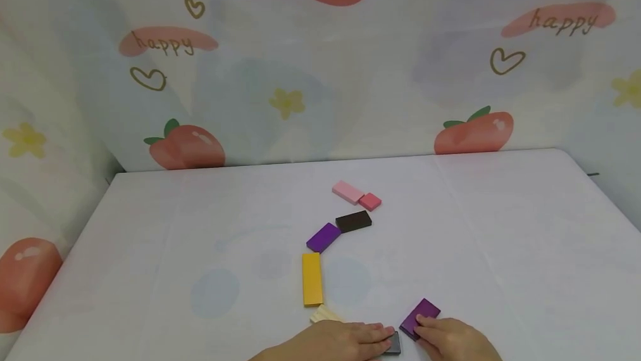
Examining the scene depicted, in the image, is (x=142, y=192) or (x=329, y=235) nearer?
(x=329, y=235)

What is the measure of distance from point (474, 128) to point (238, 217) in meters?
0.51

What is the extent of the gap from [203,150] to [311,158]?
9.39 inches

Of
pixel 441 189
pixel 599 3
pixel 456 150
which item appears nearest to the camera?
pixel 599 3

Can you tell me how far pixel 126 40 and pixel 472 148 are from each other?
68.4 cm

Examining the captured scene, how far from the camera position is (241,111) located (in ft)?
1.89

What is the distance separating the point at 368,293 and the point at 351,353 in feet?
0.42

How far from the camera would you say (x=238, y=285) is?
0.49m

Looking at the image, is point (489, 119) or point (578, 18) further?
point (489, 119)

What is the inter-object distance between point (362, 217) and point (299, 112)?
24.5cm

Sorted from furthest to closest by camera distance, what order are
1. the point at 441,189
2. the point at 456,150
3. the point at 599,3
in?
1. the point at 456,150
2. the point at 441,189
3. the point at 599,3

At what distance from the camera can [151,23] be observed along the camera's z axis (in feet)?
1.49

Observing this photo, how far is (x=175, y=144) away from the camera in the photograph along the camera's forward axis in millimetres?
644

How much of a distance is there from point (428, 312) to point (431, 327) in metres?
0.05

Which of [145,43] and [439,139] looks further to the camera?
[439,139]

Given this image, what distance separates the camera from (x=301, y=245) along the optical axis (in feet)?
1.74

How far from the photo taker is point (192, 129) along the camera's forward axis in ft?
2.06

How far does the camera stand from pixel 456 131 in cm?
62.9

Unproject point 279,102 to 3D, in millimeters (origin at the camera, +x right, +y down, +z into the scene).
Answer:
(-73, -157, 550)

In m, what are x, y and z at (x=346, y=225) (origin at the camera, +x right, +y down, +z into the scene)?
(0.047, 0.091, 0.552)

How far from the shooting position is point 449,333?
351mm

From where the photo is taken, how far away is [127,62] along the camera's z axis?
50.5 centimetres

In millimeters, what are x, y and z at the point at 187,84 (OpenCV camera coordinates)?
(-236, -190, 539)
